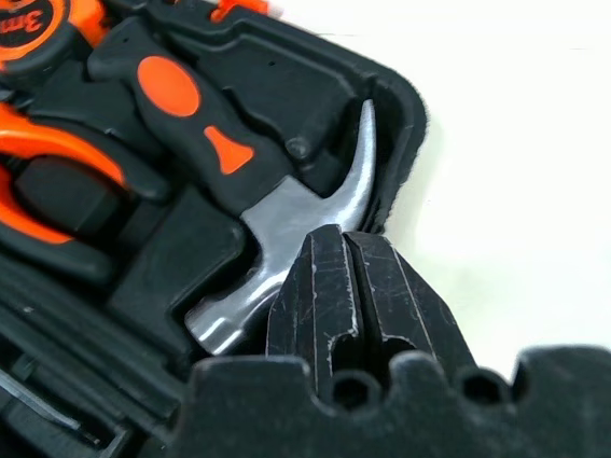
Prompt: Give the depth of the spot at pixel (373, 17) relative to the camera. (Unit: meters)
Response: Roughly 0.182 m

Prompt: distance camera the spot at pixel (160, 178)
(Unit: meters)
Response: Roughly 0.154 m

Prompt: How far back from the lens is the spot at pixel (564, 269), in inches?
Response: Roughly 5.5 in

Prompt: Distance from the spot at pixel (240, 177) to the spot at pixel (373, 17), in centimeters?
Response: Roughly 9.5 cm

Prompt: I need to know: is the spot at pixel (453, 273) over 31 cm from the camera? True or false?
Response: False

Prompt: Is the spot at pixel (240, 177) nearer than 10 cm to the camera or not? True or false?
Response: False

